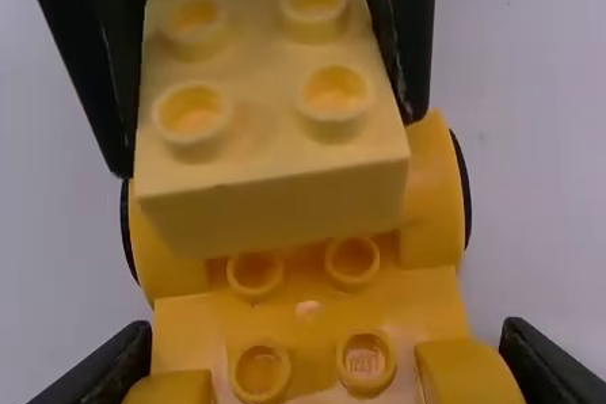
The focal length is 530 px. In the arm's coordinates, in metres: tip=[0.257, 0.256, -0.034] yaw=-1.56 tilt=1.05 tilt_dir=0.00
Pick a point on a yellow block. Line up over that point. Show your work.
Yellow block: at (273, 136)
Spot straight below the gripper: (330, 351)
Error right in the picture ≈ -0.007 m
Error up in the picture ≈ 0.014 m
Picture right, in the arm's axes = (cos(yaw), sin(yaw)) = (cos(-1.56), sin(-1.56)) = (0.011, -1.000)
Picture up, in the arm's axes = (-sin(yaw), cos(yaw)) = (1.000, 0.011)
Move = error right × picture right + error up × picture up = -0.007 × (0.011, -1.000) + 0.014 × (1.000, 0.011) = (0.014, 0.007) m
Goal = tip + move = (0.257, 0.256) + (0.014, 0.007) = (0.271, 0.263) m
Length of the move = √(0.014² + 0.007²) = 0.016 m
Lined up already (within 0.02 m)? 0.016 < 0.02, so yes
